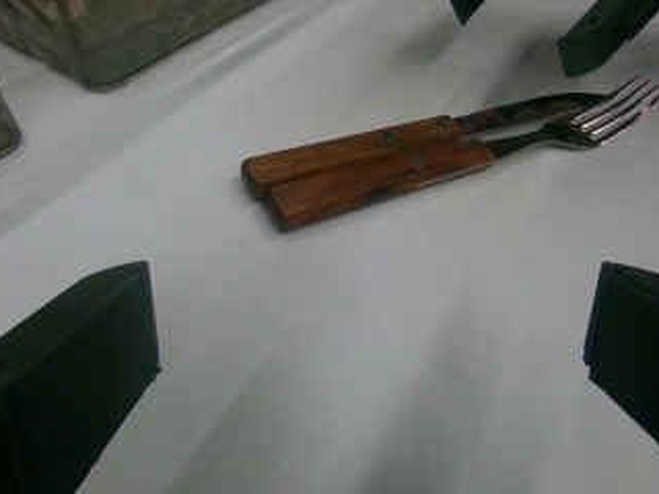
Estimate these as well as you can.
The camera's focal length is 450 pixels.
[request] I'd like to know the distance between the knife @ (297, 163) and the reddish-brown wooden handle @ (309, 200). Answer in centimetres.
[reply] 1.8 cm
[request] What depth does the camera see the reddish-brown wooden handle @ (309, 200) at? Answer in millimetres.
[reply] 158 mm
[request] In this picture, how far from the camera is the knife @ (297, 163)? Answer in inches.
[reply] 6.6 in
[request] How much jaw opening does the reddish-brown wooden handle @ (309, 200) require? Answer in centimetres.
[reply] 1.5 cm
